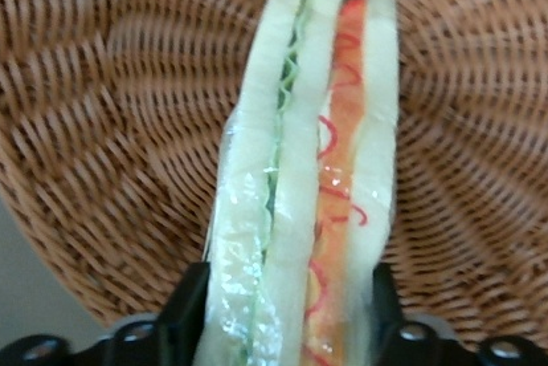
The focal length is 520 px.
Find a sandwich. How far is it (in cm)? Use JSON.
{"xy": [307, 222], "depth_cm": 14.4}
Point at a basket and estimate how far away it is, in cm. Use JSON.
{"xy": [539, 61], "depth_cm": 19.8}
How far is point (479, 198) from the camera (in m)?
0.22
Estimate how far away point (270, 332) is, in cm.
13.4
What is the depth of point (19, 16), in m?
0.19
